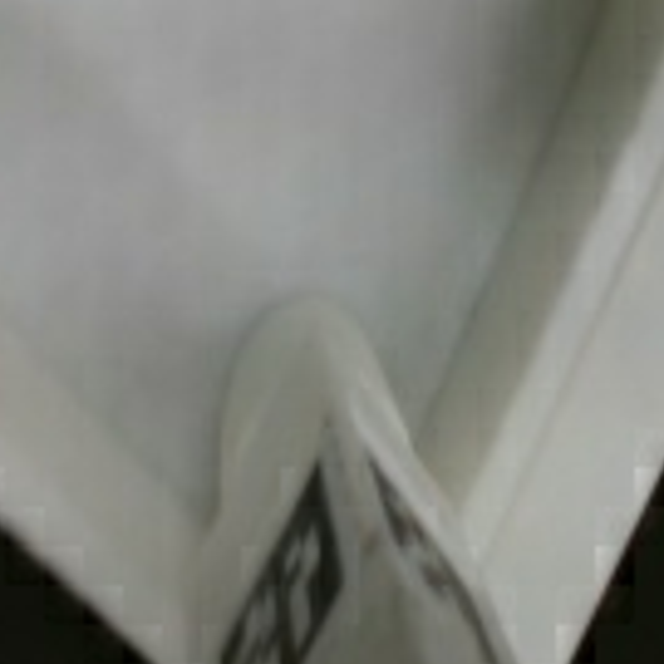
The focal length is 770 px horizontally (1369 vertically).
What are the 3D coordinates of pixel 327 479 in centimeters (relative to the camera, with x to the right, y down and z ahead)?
(-0.1, 1.0, 9.5)

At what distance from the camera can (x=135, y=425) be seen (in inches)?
5.80

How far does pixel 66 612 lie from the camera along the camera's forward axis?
153 mm

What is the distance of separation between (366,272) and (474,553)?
1.45 inches

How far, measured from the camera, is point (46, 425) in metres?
0.129

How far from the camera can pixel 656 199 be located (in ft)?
0.417

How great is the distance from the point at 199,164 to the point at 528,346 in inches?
2.41

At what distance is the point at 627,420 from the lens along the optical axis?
133 mm

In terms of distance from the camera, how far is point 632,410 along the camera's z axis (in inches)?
5.23

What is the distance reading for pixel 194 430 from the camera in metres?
0.149

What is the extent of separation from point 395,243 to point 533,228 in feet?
0.085

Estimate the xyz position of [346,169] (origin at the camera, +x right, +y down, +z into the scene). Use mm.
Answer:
(3, -17, 145)

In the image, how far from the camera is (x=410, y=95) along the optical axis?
0.474ft

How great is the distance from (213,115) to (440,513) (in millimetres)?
59

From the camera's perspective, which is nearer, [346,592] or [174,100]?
[346,592]

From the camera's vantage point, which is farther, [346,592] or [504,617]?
[504,617]

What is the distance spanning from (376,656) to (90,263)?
88 millimetres

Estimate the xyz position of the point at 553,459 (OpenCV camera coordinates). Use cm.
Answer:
(3.8, 1.2, 13.2)

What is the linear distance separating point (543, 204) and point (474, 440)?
2.9 cm

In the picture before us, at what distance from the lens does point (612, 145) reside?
0.130 meters

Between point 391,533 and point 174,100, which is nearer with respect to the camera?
point 391,533
